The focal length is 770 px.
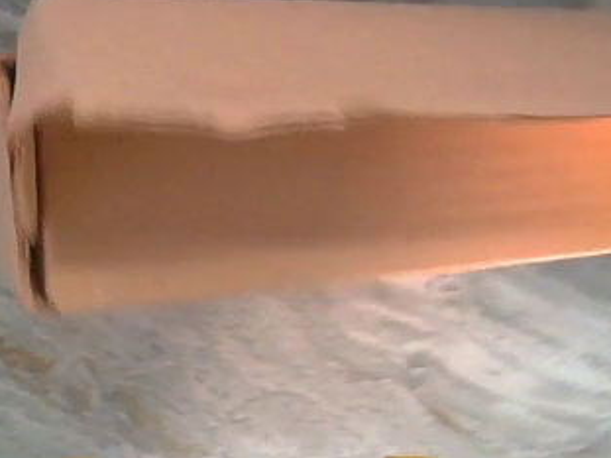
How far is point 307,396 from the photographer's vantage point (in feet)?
0.803

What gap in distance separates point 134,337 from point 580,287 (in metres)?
0.163

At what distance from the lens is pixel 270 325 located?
23.9 centimetres

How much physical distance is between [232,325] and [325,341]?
1.24 inches

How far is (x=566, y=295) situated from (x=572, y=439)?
0.052 metres

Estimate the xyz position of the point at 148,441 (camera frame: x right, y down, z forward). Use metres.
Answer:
(-0.046, 0.062, 0.224)

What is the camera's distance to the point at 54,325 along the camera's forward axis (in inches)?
8.33

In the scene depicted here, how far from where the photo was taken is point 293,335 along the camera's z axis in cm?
24.2

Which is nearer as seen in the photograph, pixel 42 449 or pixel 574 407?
pixel 42 449

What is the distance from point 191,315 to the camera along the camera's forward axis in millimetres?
228

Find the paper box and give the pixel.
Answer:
[376,162]

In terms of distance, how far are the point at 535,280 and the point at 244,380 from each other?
0.369 feet

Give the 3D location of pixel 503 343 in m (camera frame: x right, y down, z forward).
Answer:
(0.068, 0.039, 0.276)

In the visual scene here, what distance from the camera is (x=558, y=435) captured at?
0.286 meters

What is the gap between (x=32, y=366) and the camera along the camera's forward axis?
8.24 inches

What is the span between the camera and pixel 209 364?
0.758ft
